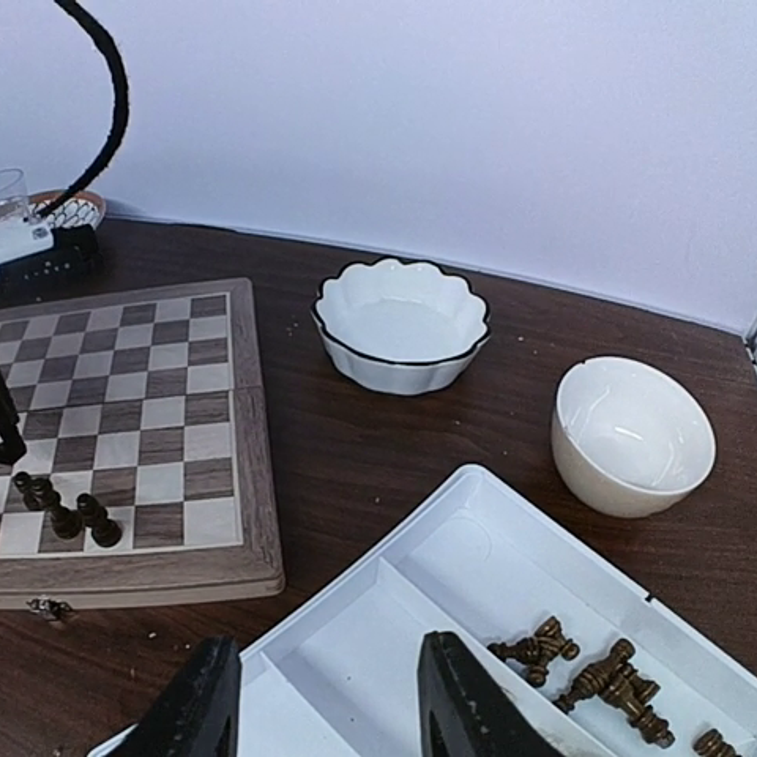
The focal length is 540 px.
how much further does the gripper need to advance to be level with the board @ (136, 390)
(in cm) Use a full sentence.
Projected onto the approach axis, the distance from the fingertips to the board @ (136, 390) comes to 27.3 centimeters.

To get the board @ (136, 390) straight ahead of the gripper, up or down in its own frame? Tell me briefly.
The gripper should go down.

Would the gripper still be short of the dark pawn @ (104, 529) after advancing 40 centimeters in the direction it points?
Nope.

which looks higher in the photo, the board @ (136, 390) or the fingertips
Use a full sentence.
In the photo, the board @ (136, 390) appears higher than the fingertips.

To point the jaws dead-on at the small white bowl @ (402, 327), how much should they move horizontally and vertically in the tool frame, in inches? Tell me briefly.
It's 2.6 inches right and 2.2 inches down.

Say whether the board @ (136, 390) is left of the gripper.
Yep.

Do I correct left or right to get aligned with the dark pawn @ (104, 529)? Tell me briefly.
The dark pawn @ (104, 529) lies to the gripper's left.

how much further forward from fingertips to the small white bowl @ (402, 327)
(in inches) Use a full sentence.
To be level with the small white bowl @ (402, 327), the gripper must still advance 14.4 inches.

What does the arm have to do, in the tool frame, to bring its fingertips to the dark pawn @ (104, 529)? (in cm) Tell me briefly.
It's 12.4 centimeters left, 10.2 centimeters down and 15.4 centimeters forward.

